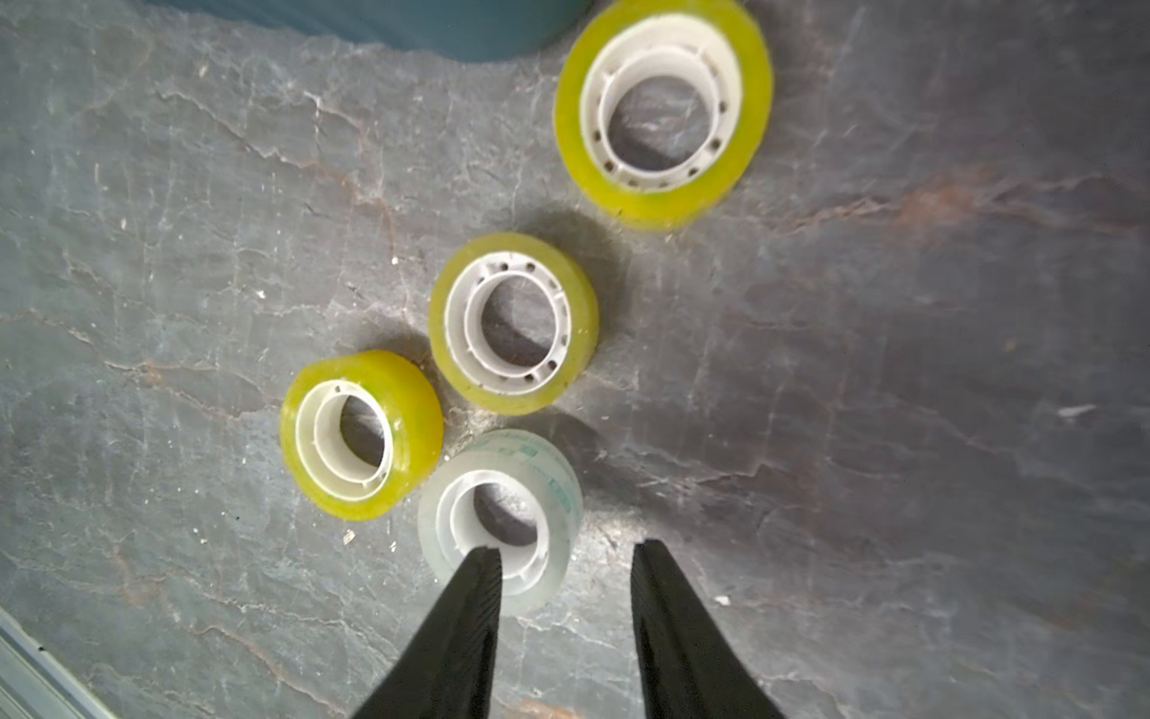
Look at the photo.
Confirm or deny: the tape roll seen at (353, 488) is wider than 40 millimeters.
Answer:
Yes.
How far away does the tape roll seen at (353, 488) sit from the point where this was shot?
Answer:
128 millimeters.
